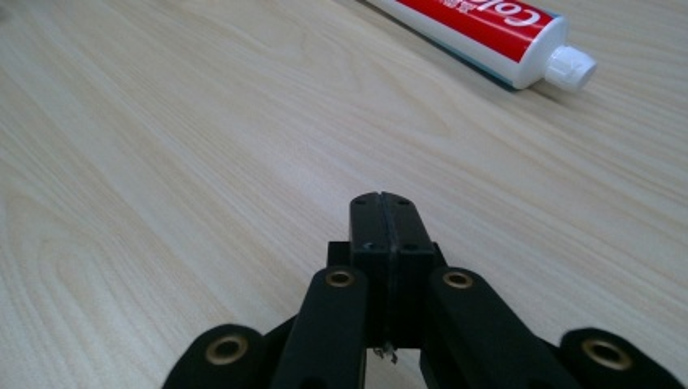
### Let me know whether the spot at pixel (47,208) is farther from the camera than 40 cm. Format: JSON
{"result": false}

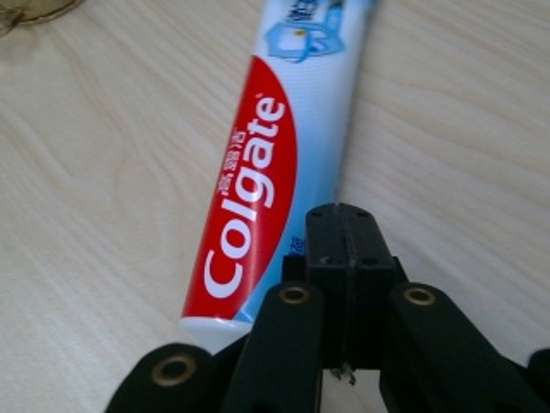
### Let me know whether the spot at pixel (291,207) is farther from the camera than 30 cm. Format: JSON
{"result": false}

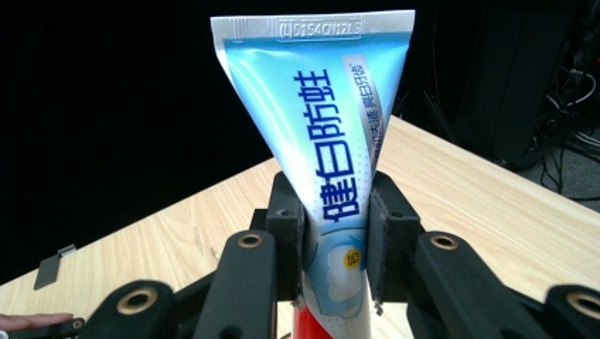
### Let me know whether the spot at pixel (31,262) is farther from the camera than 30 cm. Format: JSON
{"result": true}

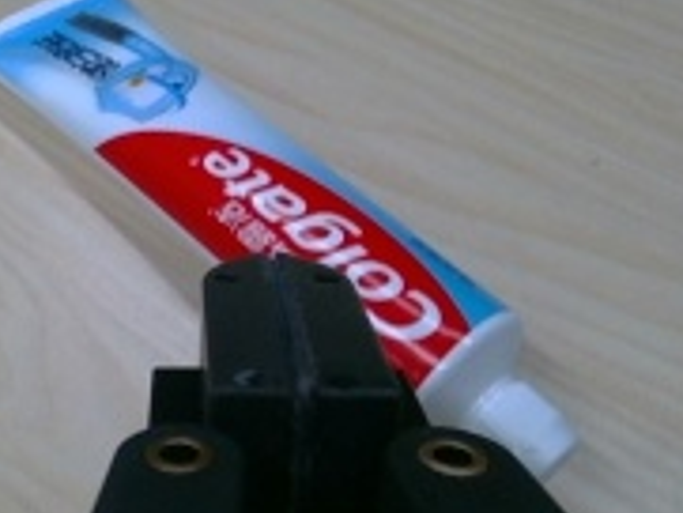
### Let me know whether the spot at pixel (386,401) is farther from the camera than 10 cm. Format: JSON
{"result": false}

